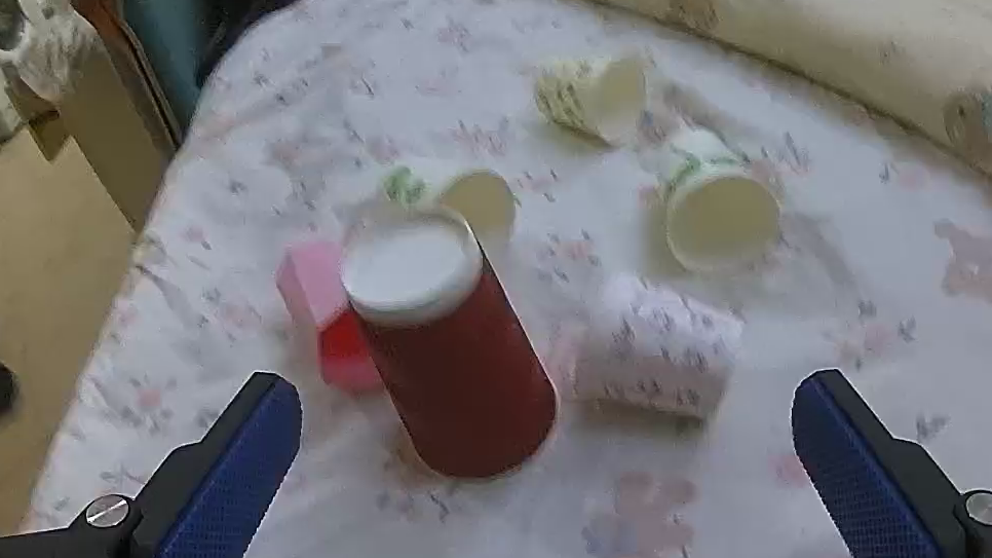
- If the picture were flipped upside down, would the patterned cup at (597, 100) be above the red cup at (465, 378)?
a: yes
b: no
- b
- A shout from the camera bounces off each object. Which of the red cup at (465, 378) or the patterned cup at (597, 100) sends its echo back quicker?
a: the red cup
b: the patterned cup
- a
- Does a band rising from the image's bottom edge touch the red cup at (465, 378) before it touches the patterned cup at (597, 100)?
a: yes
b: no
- a
